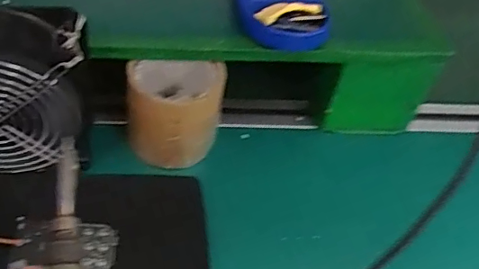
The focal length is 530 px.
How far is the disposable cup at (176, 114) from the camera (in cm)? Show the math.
Edges: (176, 60), (176, 169)
Physical span ≈ 10.2 cm
Span in the image = 169 - 60 = 109 px
Depth = focal length · physical span / span in the image = 530 · 10.2 / 109 = 49.6 cm
